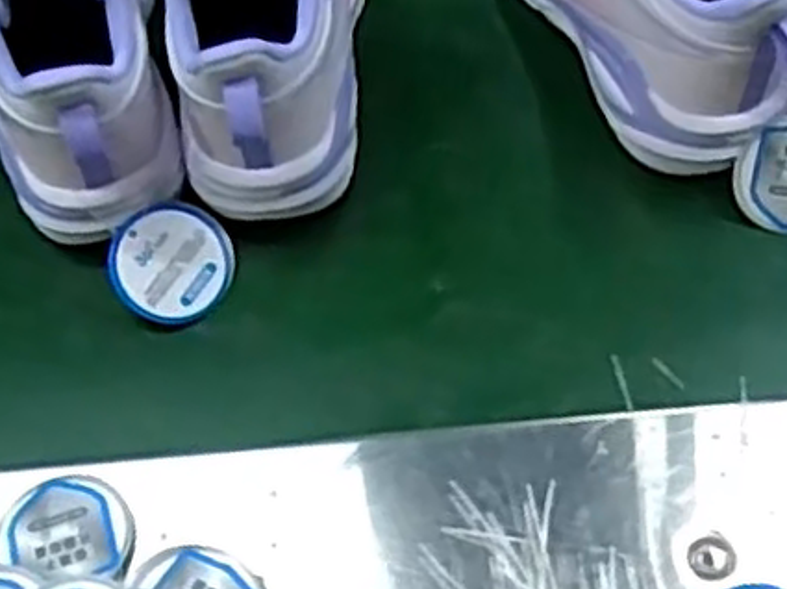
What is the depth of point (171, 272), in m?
0.494
